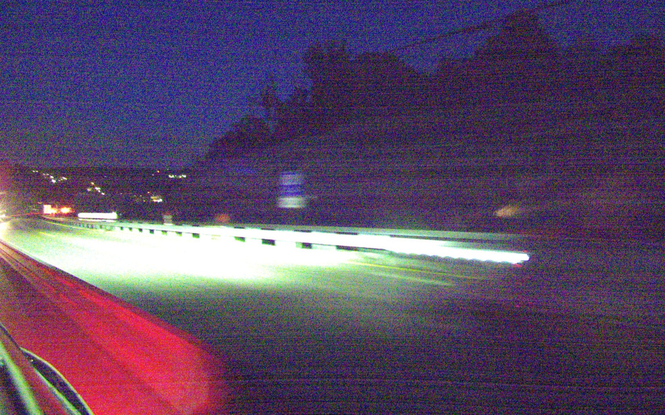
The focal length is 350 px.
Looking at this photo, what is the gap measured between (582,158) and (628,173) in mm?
4773

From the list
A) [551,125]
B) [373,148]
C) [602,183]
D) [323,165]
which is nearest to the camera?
[602,183]

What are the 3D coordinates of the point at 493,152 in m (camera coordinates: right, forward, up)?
(23.38, 48.63, 7.38)

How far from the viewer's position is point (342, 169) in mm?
65991

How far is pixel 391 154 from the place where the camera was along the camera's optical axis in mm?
59163

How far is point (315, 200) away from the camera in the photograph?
69725 mm

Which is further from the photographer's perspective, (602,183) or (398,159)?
(398,159)

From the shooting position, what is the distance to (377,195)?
59.7m

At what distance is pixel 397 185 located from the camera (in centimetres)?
5709

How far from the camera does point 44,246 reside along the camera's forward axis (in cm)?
1578

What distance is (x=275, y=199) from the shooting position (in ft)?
260

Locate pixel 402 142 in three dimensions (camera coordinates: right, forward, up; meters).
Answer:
(13.11, 60.06, 10.84)

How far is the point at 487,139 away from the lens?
48327mm

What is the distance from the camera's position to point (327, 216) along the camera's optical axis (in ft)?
219

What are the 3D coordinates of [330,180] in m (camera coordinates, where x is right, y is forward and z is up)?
(0.55, 67.80, 4.93)

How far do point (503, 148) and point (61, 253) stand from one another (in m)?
49.2

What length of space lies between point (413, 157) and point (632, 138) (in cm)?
2706

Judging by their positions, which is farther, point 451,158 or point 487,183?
point 451,158

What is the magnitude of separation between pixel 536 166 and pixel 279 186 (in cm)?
5111

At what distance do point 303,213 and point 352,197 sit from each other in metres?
13.0

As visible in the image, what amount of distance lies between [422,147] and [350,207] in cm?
1658

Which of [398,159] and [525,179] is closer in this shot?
[525,179]

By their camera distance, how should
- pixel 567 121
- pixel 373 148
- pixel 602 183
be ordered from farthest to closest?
1. pixel 373 148
2. pixel 567 121
3. pixel 602 183
